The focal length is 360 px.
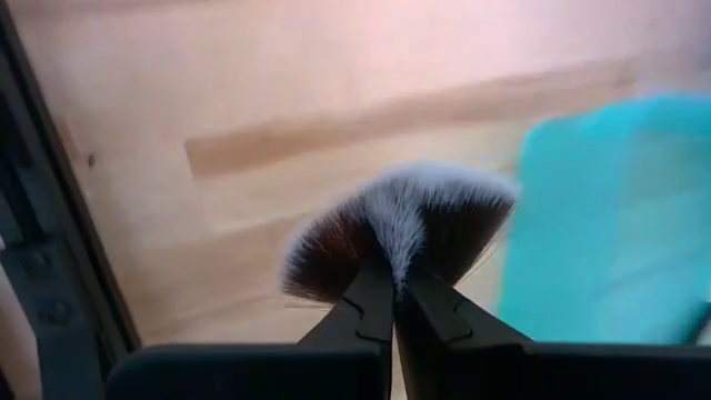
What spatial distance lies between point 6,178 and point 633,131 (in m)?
0.30

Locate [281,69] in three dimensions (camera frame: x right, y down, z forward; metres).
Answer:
(-0.034, -0.060, 0.160)

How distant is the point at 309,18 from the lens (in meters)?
0.16

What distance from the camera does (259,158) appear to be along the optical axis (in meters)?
0.17

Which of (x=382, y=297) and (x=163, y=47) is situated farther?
(x=163, y=47)

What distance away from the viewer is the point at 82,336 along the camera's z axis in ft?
0.47

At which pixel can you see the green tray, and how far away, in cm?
[606,222], 21.3 cm

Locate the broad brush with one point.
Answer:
[400,216]

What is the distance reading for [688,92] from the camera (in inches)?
8.19

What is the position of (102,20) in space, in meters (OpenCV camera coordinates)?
(-0.102, -0.073, 0.142)

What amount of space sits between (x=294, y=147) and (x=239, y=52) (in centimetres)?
4.7

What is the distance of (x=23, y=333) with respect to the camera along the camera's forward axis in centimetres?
15.1

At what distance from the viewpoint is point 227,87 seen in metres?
0.16

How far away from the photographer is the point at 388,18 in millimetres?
165

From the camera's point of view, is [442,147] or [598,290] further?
[598,290]

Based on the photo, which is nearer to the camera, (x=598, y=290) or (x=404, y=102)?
(x=404, y=102)

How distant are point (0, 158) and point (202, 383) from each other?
0.14 meters

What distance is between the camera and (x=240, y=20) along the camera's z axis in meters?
0.15

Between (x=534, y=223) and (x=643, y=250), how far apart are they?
0.08m
